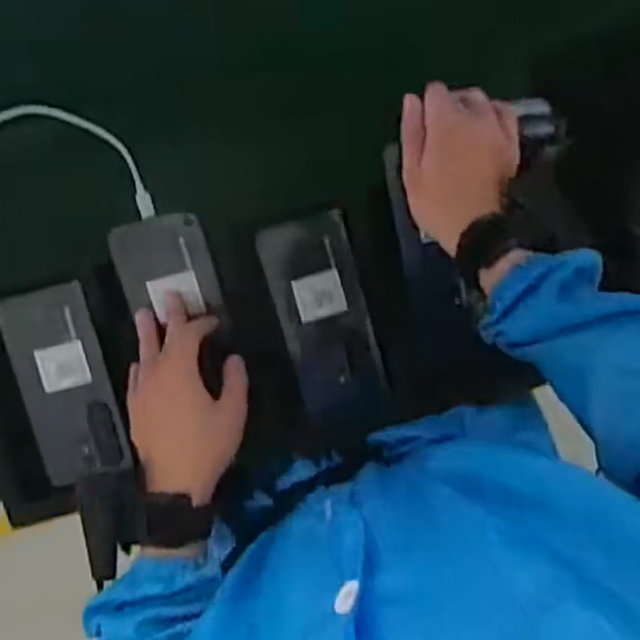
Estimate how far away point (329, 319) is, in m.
0.644
